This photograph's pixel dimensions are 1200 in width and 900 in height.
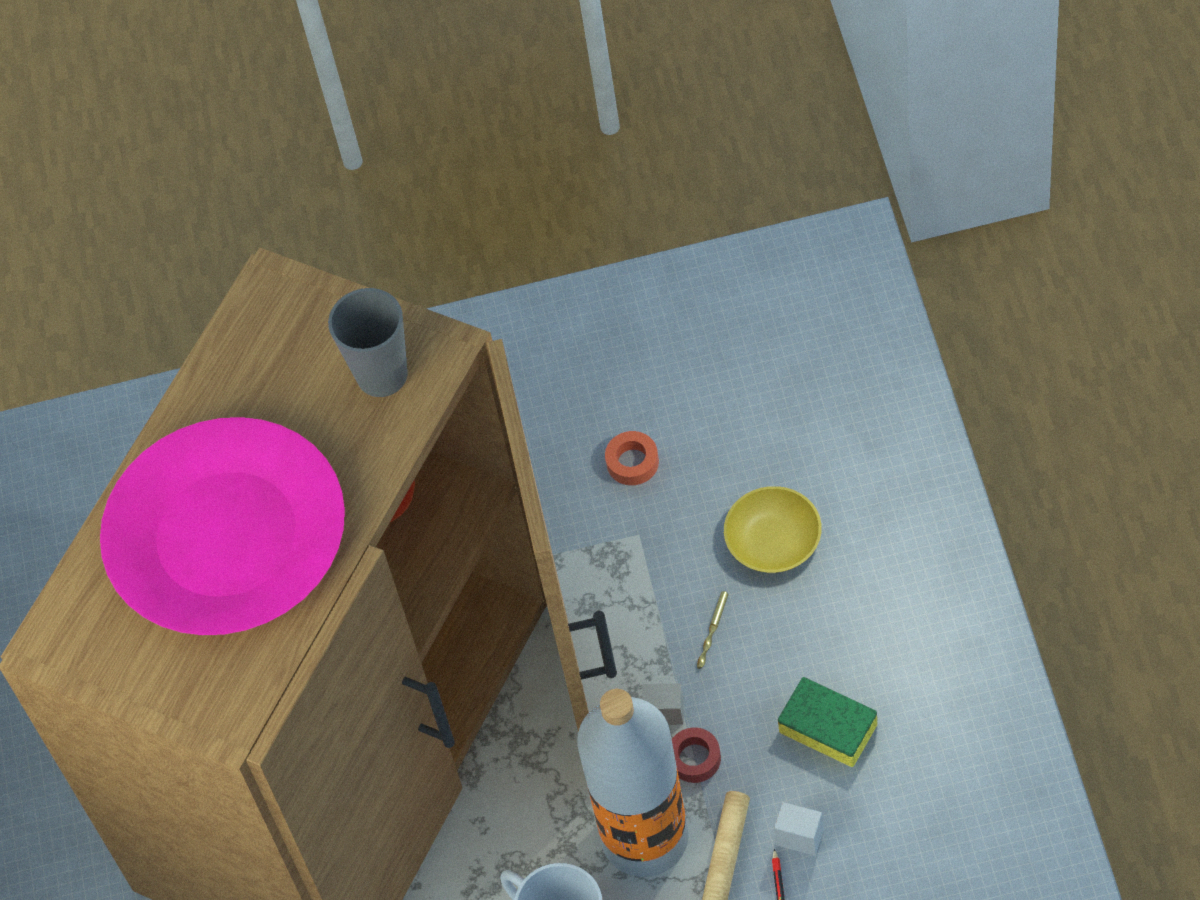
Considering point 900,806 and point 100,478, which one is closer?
point 900,806

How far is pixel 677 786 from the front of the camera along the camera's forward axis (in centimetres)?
302.4

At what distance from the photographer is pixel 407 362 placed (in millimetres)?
2842

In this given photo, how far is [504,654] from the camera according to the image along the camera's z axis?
3.25 metres

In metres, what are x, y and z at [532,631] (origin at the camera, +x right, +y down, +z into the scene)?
(-0.071, 0.190, 3.277)

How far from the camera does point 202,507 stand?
2782 millimetres

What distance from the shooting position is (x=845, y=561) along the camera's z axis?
328.3cm

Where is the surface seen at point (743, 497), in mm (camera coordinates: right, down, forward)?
(151, 50, 3304)

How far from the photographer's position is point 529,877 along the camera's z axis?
9.905ft

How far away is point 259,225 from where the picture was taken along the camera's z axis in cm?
455.4

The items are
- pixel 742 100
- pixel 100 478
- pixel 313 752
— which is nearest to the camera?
pixel 313 752

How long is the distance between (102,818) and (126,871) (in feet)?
0.47

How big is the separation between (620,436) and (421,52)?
1470 mm

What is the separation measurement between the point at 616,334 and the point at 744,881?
0.66 m

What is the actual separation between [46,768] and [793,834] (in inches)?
30.83

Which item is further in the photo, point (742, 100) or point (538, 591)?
point (742, 100)

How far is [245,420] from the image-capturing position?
2.80 meters

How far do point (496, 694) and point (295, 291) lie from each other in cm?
55.5

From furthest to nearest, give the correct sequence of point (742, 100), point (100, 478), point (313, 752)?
point (742, 100) > point (100, 478) > point (313, 752)

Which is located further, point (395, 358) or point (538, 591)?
point (538, 591)

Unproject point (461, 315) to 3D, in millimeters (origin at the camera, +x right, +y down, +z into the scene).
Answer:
(-154, -149, 3482)

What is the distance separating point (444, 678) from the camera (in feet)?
10.63

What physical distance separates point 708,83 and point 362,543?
1.99 meters
